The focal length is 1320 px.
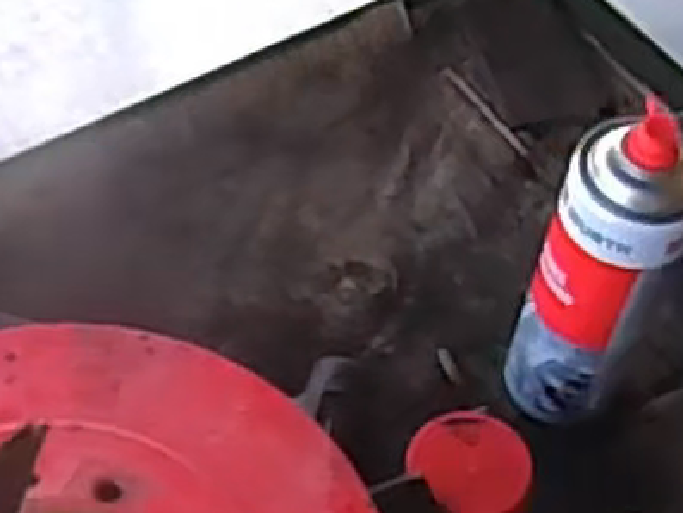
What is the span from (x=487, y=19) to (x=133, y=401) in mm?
441

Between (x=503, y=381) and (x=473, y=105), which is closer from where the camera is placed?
(x=503, y=381)

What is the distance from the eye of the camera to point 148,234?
0.81m

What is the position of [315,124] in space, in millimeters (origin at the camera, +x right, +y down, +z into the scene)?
(-17, -87, 871)

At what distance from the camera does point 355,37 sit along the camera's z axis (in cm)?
89.7

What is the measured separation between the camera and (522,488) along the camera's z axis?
68.5cm

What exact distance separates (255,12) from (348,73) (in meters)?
1.17

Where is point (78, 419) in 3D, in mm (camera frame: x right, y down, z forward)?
(-125, 77, 620)

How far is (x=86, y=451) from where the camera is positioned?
24.03 inches

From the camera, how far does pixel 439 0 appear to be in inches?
36.92

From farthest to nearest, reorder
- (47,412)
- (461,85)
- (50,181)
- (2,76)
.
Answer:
1. (2,76)
2. (461,85)
3. (50,181)
4. (47,412)

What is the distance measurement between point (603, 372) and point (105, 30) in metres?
1.45

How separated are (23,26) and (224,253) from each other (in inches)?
51.75

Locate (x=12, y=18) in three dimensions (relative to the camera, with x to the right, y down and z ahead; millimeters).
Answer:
(-509, -370, 2019)

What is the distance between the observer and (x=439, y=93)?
0.90 m

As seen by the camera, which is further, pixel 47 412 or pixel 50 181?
pixel 50 181

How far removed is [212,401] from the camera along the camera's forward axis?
63.3 centimetres

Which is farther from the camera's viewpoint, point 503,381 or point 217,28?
point 217,28

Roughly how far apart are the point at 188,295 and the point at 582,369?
0.24 m

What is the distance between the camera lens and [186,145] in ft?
2.77

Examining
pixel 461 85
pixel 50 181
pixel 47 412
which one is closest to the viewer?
pixel 47 412

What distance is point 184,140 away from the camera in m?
0.85

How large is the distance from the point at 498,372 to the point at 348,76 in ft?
0.77
